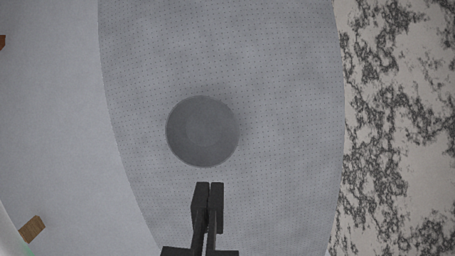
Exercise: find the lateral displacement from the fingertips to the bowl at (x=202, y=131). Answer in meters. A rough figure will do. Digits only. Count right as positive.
-0.04
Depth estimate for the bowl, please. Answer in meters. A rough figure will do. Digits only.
0.36
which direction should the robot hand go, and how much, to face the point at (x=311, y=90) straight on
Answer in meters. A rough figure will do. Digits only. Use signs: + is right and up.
0.18, 0.06
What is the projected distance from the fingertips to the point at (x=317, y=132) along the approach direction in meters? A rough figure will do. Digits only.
0.24
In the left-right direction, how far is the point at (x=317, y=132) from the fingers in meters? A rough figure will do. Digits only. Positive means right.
0.20
